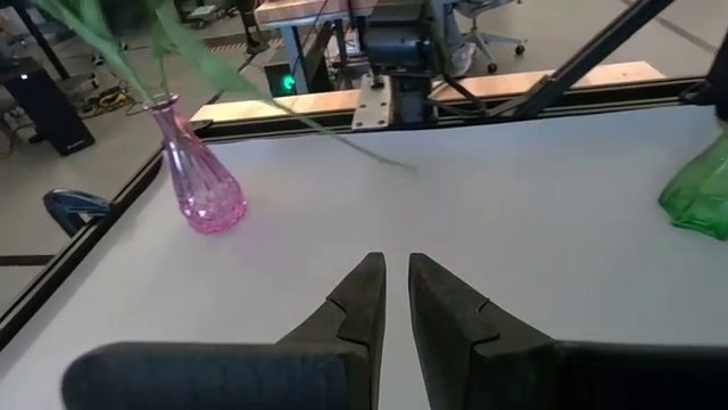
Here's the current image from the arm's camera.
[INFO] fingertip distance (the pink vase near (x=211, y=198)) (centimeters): 33.2
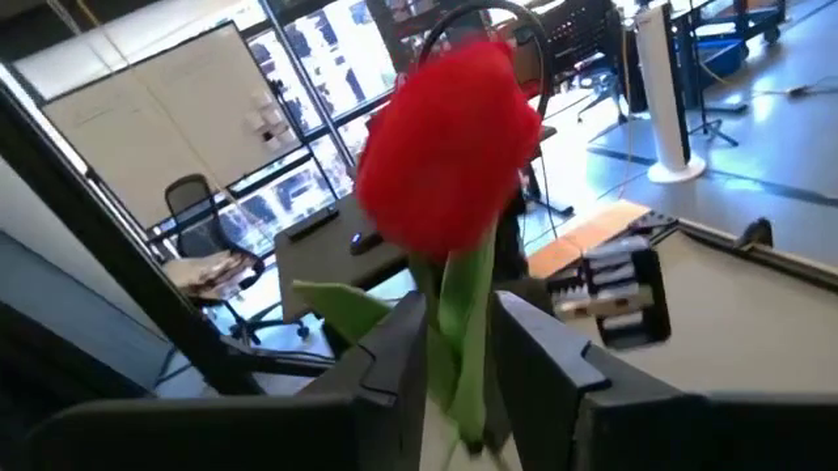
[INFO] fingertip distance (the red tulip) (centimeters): 4.4
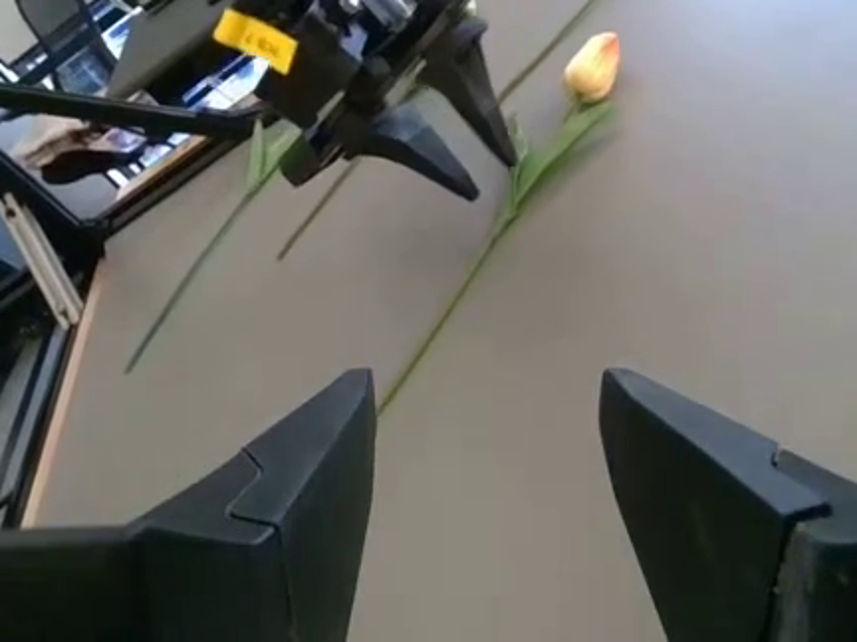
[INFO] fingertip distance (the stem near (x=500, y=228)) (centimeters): 27.9
